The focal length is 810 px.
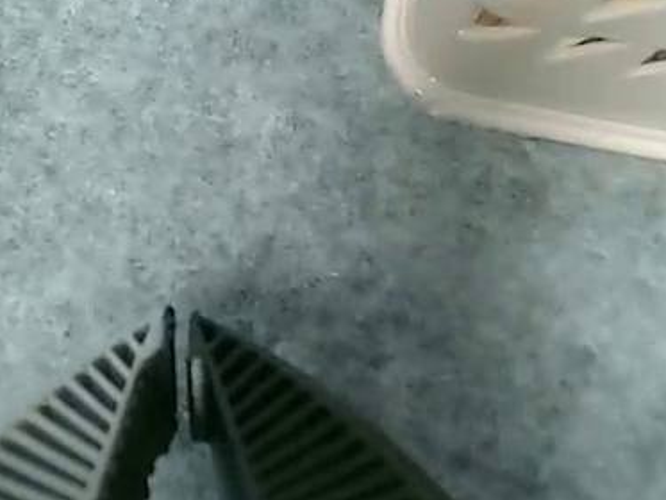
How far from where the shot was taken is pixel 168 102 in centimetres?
16.8

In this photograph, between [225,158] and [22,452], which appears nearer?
[22,452]

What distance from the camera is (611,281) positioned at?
17.5 cm

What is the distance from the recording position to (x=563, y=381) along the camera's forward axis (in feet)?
0.57

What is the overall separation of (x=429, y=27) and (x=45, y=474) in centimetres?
10.8

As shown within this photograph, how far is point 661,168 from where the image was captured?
17.8 centimetres

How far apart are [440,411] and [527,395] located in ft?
0.06

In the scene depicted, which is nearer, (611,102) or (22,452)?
(22,452)

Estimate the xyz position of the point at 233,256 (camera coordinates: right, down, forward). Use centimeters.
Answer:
(-2.1, 0.1, 16.7)

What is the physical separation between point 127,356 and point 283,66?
0.08 m

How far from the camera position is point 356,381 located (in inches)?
6.61

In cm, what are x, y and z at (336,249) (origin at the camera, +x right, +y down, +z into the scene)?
(0.1, 0.0, 17.0)

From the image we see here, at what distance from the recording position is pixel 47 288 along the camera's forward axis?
0.16 m

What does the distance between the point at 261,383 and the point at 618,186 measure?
3.89 inches

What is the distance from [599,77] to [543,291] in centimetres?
4.4

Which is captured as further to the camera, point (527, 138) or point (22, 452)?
point (527, 138)

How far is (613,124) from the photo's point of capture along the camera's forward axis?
0.17 m

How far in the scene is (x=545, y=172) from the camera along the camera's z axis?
0.17 m

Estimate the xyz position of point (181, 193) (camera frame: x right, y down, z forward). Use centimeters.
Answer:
(-3.2, -1.2, 16.7)

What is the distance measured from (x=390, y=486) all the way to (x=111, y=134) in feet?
0.34

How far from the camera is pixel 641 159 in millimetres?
178
